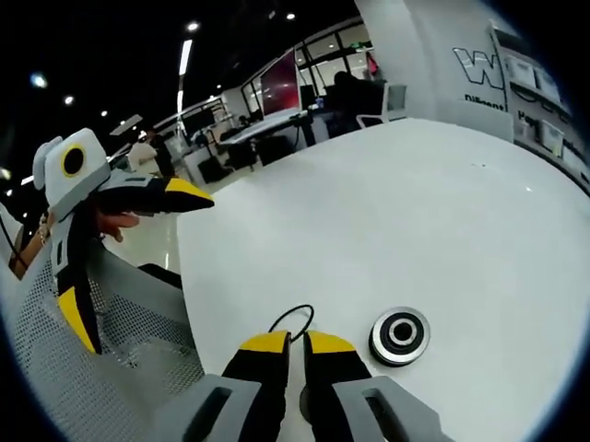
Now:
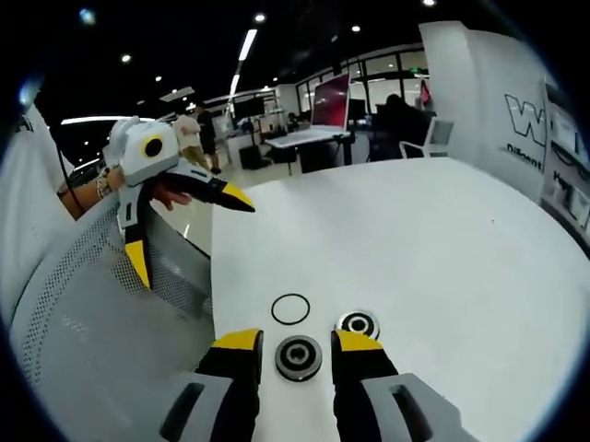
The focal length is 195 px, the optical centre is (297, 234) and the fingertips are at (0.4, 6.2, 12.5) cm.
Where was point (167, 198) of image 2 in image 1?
[112, 226]
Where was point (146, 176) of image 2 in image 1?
[75, 202]
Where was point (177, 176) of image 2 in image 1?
[111, 191]
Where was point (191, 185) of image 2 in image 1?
[130, 198]
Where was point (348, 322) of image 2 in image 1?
[386, 330]
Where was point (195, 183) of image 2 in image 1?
[134, 193]
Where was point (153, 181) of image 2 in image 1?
[88, 208]
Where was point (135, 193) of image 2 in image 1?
[66, 228]
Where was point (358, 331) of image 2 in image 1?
[402, 338]
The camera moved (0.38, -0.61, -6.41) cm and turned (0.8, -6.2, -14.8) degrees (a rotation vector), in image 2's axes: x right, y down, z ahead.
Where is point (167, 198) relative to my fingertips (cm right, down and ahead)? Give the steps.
Match in image 1: (112, 226)
Lens distortion: too large to triangulate
Depth by eye: about 22.9 cm
Right of the camera: about -18.4 cm
Down from the camera: about -5.1 cm
From the fingertips = (right, down, depth) - fingertips = (-18.4, -5.1, 22.9) - (0.4, 6.2, 12.5) = (-18.8, -11.3, 10.4) cm
Between the fingers? no
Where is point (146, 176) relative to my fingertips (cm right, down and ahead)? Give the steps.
Match in image 1: (75, 202)
Lens distortion: too large to triangulate
Depth by eye: about 16.8 cm
Right of the camera: about -17.4 cm
Down from the camera: about -6.7 cm
From the fingertips = (right, down, depth) - fingertips = (-17.4, -6.7, 16.8) - (0.4, 6.2, 12.5) = (-17.8, -12.9, 4.3) cm
Between the fingers? no
